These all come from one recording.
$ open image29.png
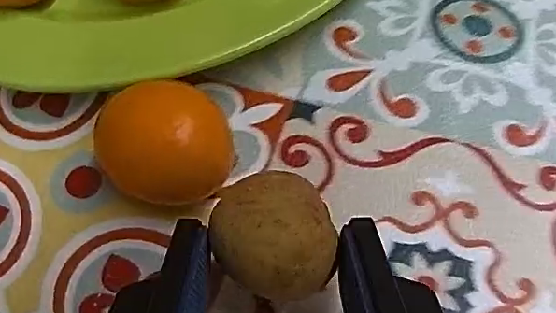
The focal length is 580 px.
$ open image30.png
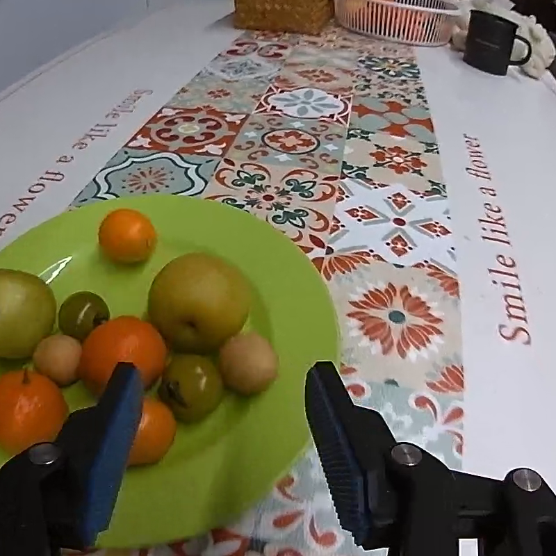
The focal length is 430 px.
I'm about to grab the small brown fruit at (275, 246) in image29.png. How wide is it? 2.5 cm
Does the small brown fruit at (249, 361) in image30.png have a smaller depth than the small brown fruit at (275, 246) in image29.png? nope
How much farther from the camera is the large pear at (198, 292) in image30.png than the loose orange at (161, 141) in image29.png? 5.6 cm
